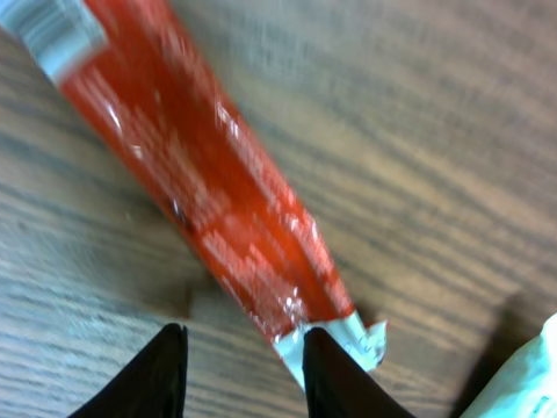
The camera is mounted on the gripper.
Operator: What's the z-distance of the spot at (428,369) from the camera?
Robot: 137 mm
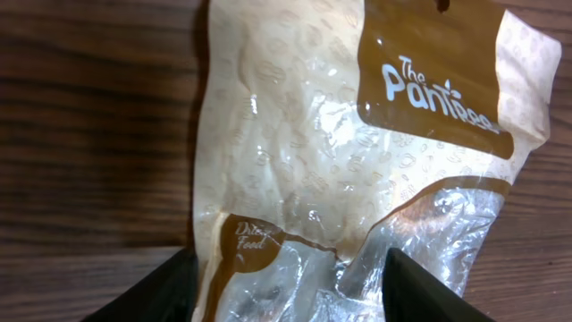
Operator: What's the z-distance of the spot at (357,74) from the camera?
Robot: 85 mm
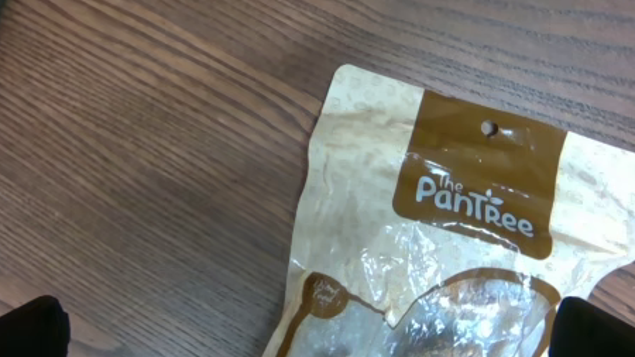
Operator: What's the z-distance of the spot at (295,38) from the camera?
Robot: 224 mm
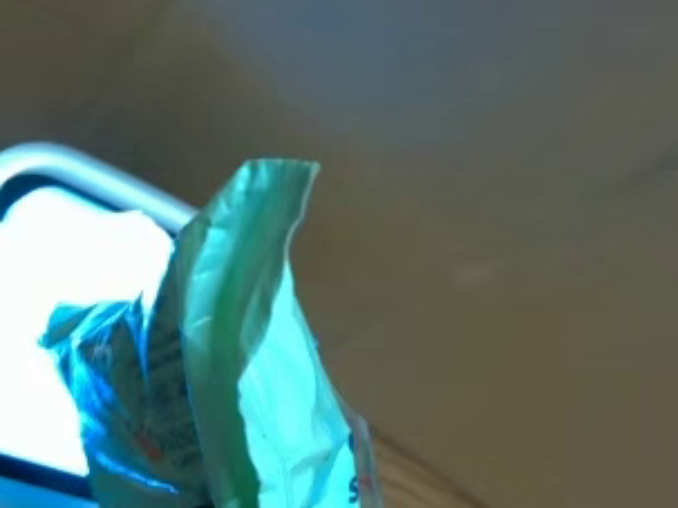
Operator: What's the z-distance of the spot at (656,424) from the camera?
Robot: 312 mm
